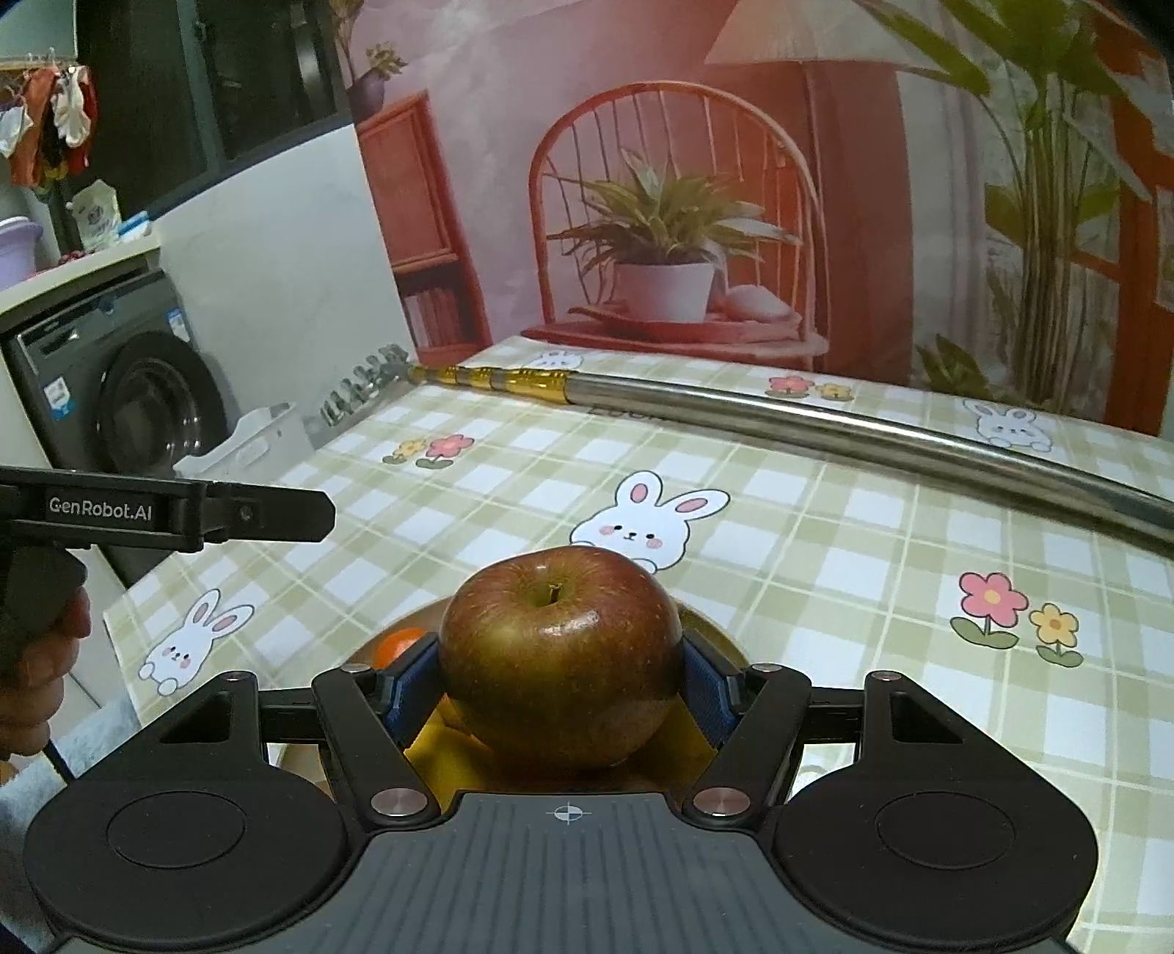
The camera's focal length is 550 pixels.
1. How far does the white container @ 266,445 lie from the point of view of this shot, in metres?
The depth is 1.131 metres.
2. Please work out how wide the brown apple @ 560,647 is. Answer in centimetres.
I'd say 5.4 centimetres.
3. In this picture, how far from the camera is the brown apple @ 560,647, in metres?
About 0.107 metres from the camera.
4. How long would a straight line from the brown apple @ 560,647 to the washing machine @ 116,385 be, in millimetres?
Approximately 1359 millimetres.
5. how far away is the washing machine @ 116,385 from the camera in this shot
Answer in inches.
36.6 inches from the camera.
